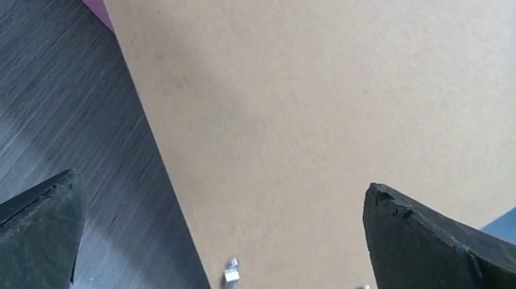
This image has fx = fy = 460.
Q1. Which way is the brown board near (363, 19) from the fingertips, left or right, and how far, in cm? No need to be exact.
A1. right: 6cm

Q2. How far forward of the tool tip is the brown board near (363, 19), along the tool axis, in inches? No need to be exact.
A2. 3in

